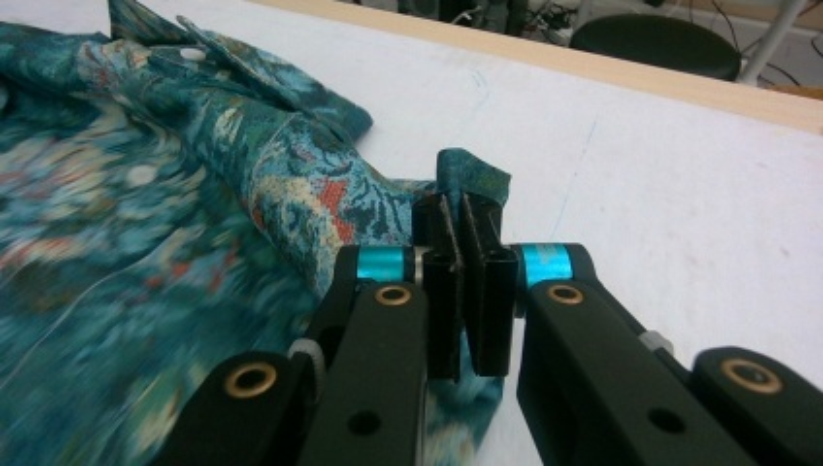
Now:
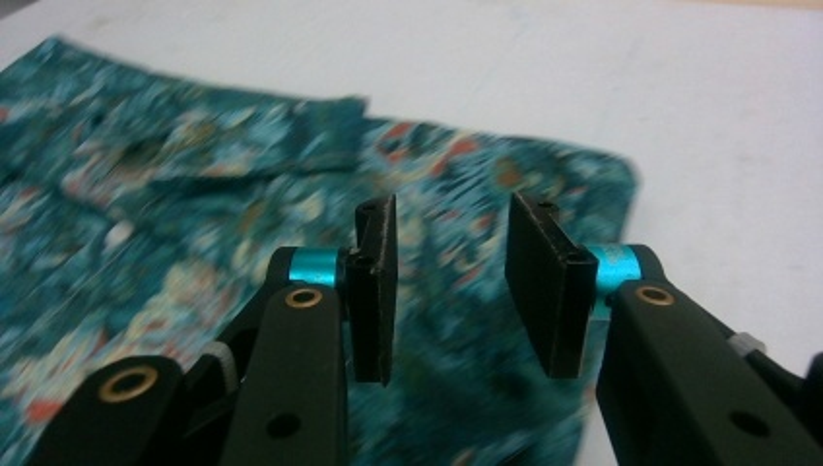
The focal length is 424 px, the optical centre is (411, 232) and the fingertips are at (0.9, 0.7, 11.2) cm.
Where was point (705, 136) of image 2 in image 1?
[657, 233]
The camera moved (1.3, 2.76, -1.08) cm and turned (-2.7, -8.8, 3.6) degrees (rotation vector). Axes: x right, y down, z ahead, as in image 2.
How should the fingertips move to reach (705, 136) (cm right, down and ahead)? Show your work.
Same point in image 1: (657, 233)
Lens distortion: small
With the camera's turn undone = (657, 233) rotated by (2.7, 8.8, -3.6) degrees = (753, 193)
Shift in y = 193 - 136 = 57 px
Pixels from centre = 193 - 232 = -39 px
Depth = (focal length · move down - pixels from centre · move ahead) / shift = (424 · 2.76 - (-39) · (-1.08)) / 57 = (1170.24 - 42.12) / 57 = 1128.12 / 57 = 19.8 cm
Right of the camera ≈ 13.9 cm
Down from the camera ≈ -4.5 cm
From the fingertips = (right, down, depth) - fingertips = (13.9, -4.5, 19.8) - (0.9, 0.7, 11.2) = (13.0, -5.2, 8.6) cm
Is that point where the fingertips would close? no
